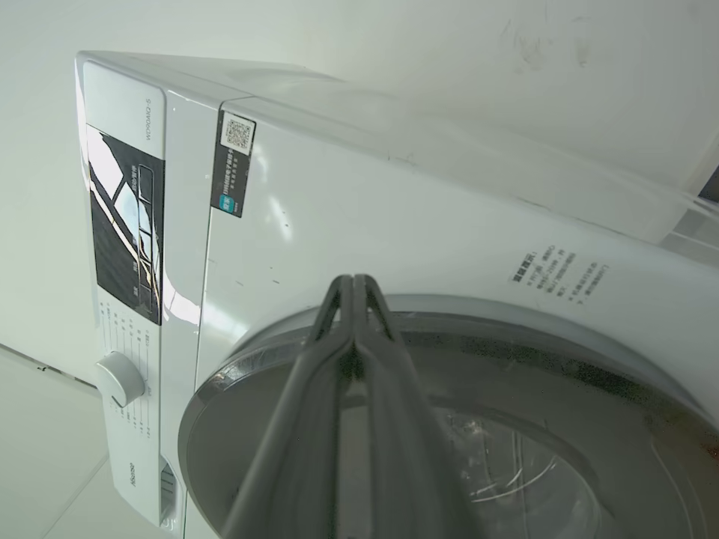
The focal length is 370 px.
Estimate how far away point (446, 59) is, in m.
0.697
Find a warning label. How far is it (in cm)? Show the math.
Location: (552, 272)
Edge pixels: (523, 261), (598, 285)
Apparent span = √((598 − 523)² + (285 − 261)²) = 79 px
Physical span ≈ 4.7 cm
Depth = focal length × physical span / apparent span = 370 × 4.7 / 79 = 22.0 cm
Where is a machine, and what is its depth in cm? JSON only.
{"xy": [612, 315], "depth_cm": 22.7}
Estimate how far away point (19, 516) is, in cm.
95.6
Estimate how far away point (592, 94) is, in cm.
66.7
